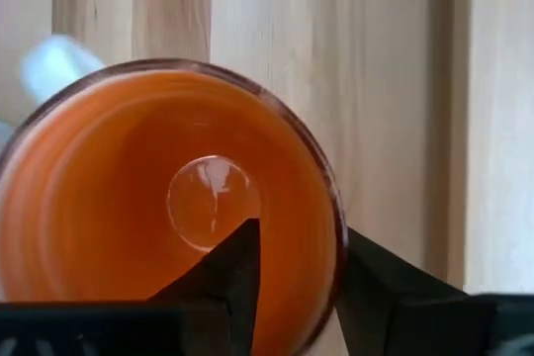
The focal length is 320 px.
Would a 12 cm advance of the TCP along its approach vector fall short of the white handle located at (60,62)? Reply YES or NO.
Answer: NO
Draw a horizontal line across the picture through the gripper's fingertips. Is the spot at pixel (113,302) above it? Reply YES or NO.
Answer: NO
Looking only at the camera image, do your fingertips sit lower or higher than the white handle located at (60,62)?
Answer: lower
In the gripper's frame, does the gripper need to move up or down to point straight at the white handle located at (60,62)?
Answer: up
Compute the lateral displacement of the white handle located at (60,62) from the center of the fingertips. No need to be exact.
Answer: 5 in to the left
